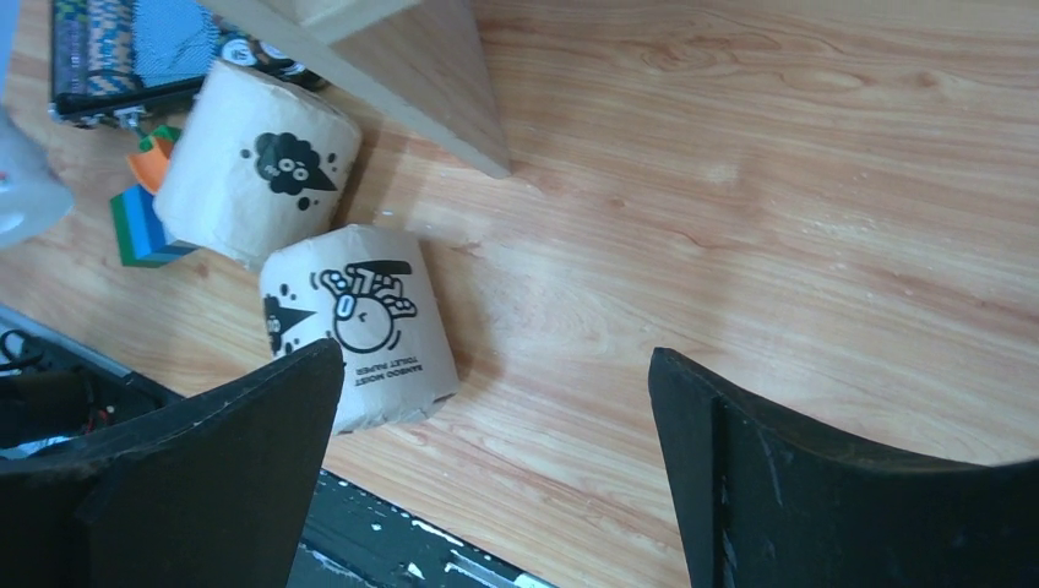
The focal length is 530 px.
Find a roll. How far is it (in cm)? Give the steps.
Position in the image: (246, 199)
Edge pixels: (223, 253), (295, 87)
Span in the image = √((295 − 223)² + (253 − 87)²) = 181 px
Real span ≈ 11.8 cm
Depth = focal length × real span / span in the image = 530 × 11.8 / 181 = 34.6 cm
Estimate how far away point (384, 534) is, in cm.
40.3
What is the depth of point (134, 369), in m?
0.500
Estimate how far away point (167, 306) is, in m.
0.487
